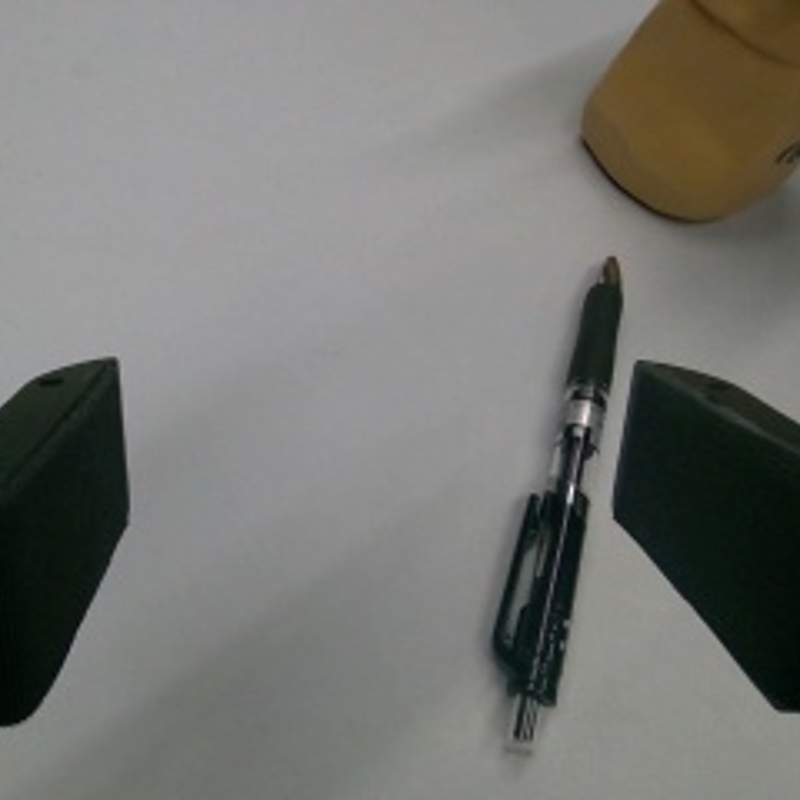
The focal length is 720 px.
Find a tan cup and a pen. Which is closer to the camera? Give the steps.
Tan cup: at (735, 78), depth ≈ 20.9 cm
Pen: at (535, 608), depth ≈ 16.3 cm
Comparison: 16.3 < 20.9
Closer to the camera: pen
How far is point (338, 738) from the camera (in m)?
0.149
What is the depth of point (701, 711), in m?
0.164
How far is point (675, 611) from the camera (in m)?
0.176
